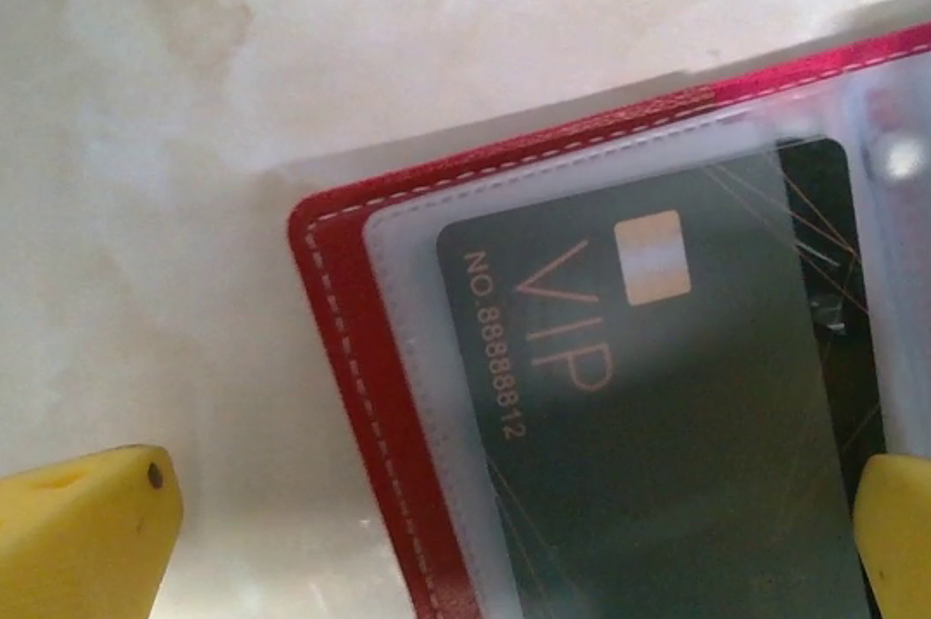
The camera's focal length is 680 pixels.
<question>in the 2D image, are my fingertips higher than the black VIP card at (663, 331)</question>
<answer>Nope</answer>
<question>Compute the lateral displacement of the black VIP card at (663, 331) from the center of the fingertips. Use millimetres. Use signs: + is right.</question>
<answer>+19</answer>
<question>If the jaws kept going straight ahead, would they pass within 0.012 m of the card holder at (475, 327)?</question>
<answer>Nope</answer>
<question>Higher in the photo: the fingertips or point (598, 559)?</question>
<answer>The fingertips</answer>
